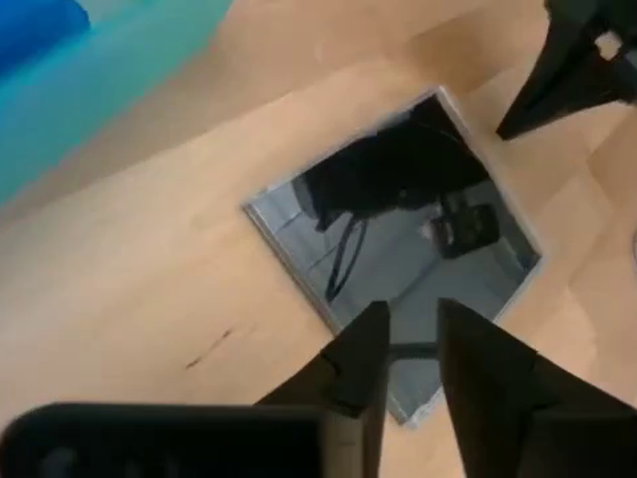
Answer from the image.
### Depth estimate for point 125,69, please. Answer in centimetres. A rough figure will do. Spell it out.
eighteen centimetres

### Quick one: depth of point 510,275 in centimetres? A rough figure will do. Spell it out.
twenty-five centimetres

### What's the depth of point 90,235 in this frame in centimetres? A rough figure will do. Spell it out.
seventeen centimetres

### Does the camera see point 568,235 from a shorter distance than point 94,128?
no

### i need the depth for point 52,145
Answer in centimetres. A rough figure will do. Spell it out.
sixteen centimetres

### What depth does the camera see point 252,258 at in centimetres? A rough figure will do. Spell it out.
nineteen centimetres

